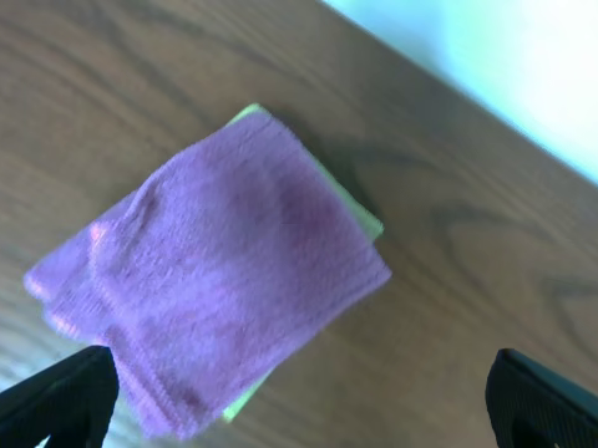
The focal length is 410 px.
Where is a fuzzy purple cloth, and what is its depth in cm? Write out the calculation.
Pixel: (199, 281)
Endpoints: (140, 188), (277, 363)
Span in the image = sqrt((277 - 140)**2 + (363 - 188)**2) = 222 px
Physical span ~ 10.8 cm
Distance = focal length * physical span / span in the image = 410 * 10.8 / 222 = 19.9 cm
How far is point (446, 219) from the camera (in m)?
0.30
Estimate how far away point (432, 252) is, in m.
0.30
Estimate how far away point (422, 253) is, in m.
0.30
